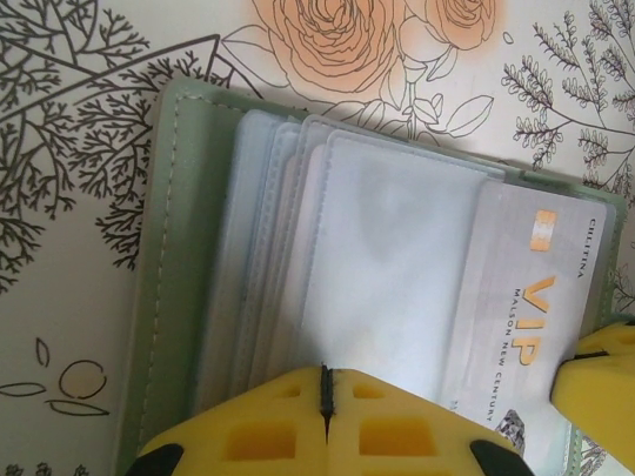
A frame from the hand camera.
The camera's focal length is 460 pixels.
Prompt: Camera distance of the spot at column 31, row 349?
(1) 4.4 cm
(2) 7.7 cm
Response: (2) 7.7 cm

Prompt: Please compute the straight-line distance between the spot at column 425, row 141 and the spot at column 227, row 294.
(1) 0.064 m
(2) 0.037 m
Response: (1) 0.064 m

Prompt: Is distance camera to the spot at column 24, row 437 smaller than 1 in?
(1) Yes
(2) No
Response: (2) No

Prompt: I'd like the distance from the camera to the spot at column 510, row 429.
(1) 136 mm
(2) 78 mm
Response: (1) 136 mm

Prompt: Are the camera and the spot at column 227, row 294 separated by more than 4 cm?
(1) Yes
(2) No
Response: (1) Yes

